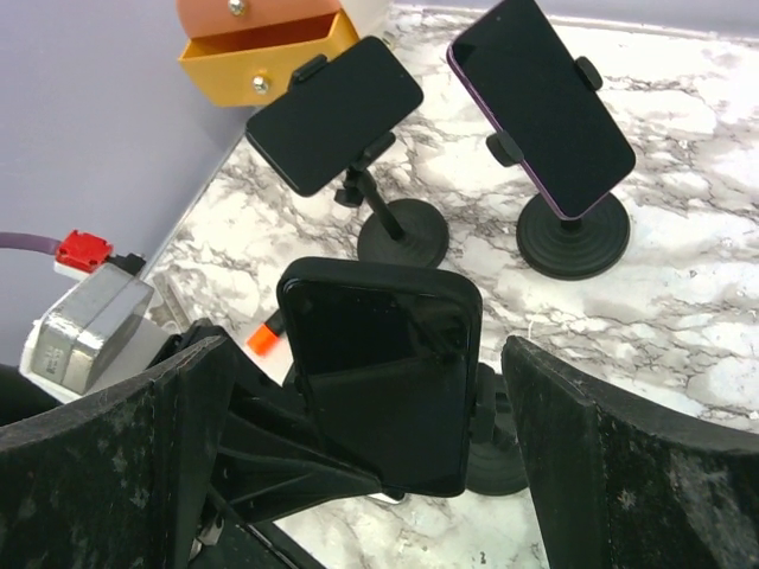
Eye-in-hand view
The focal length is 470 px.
1. Someone wants to drag the stand at <575, 249> to the black phone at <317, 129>. Do they drag it right or left in the picture?
left
2. Compared to the black phone, is the stand at <575, 249> down or up on screen?
down
